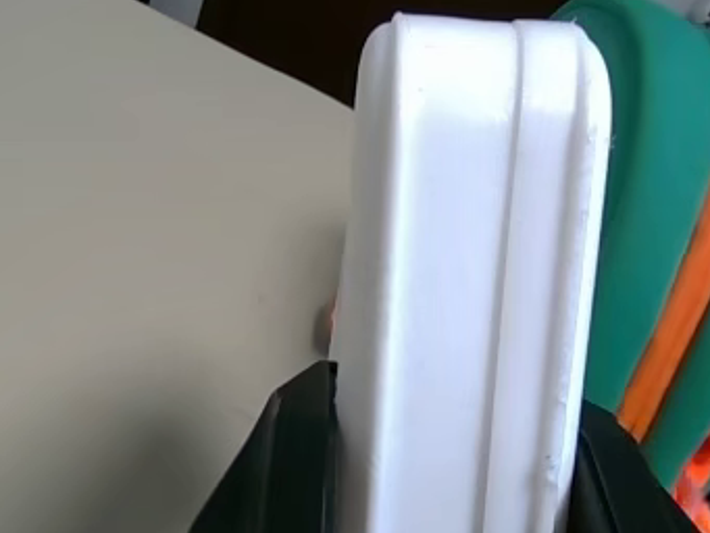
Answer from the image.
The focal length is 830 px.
For this photo, is the surface at x=667, y=425 or the surface at x=236, y=286 closer to the camera?
=> That would be the surface at x=667, y=425.
I'd like the distance from the camera to the surface at x=255, y=377. Report lengths in mm.
=> Its depth is about 429 millimetres.
need distance the surface at x=255, y=377 to the surface at x=436, y=186
Report lengths in mm.
=> Around 343 millimetres, point to point.
